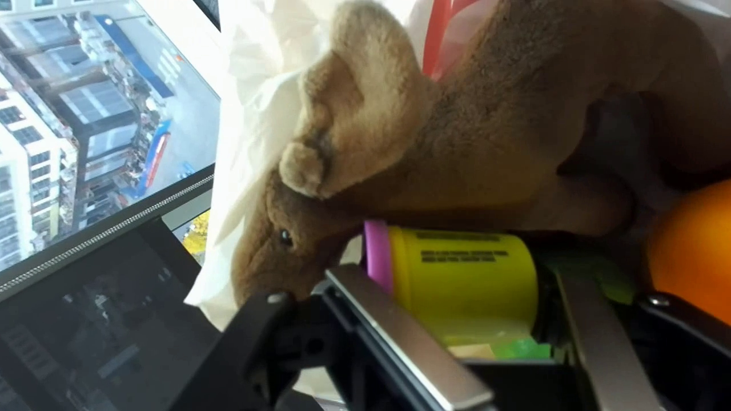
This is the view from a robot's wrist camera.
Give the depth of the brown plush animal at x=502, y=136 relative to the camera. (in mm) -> 139
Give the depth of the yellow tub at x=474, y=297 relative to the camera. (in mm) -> 132
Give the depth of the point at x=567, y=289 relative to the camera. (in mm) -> 121
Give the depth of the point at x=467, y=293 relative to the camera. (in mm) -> 132
